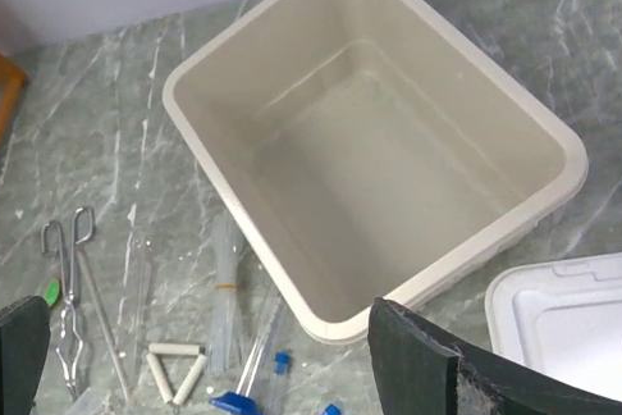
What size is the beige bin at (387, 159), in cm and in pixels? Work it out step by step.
Physical size ≈ 21.3 cm
Edge pixels: (244, 232), (479, 50)
Size in the image = sqrt((479 - 244)^2 + (232 - 50)^2) = 297 px
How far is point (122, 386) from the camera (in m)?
0.58
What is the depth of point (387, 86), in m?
0.57
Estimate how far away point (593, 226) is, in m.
0.46
